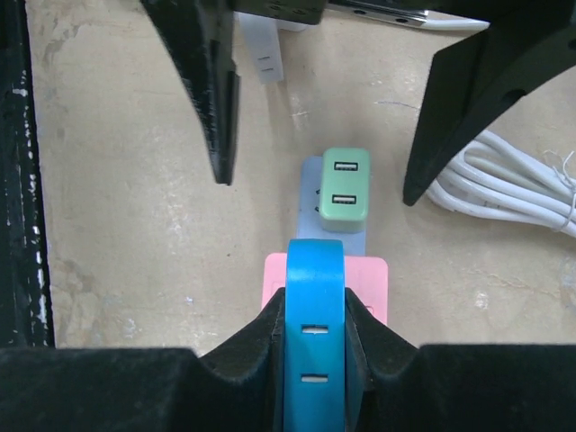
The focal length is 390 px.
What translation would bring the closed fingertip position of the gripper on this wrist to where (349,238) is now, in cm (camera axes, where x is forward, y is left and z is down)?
(9.2, -2.7, -1.5)

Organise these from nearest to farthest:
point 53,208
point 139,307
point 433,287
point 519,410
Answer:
1. point 519,410
2. point 433,287
3. point 139,307
4. point 53,208

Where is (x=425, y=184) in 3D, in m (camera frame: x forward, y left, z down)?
(0.181, -0.065, -0.015)

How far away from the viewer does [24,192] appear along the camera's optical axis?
302 mm

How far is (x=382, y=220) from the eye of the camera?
27.0 cm

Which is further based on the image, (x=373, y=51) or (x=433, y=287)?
(x=373, y=51)

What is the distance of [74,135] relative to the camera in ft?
1.013

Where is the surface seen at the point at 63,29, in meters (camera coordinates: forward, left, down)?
(0.327, 0.178, -0.149)

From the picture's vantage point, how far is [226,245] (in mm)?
280

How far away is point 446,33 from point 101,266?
30.8 cm

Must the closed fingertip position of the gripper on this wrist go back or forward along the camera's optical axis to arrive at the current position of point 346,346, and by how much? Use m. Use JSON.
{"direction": "back", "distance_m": 0.066}

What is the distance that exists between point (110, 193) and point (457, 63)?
24.8cm

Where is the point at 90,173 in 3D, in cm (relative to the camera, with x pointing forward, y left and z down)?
(30.1, 14.5, -3.1)

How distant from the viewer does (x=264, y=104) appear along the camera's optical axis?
29.6 cm

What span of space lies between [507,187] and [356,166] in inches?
3.80

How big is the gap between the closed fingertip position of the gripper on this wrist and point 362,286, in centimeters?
4.1

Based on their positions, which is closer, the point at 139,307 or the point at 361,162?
the point at 361,162

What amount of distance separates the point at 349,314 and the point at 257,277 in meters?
0.174

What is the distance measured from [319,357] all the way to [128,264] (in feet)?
0.716

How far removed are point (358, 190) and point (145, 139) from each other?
0.587ft

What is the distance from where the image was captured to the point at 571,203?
229 mm

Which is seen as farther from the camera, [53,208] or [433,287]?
[53,208]

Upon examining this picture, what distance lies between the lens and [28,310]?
0.284 metres

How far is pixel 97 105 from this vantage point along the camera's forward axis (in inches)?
12.26

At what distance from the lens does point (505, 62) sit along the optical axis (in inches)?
4.88

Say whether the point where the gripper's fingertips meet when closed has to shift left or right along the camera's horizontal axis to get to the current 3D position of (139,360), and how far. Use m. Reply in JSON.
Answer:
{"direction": "left", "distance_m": 0.024}

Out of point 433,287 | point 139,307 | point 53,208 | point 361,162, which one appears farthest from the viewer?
point 53,208
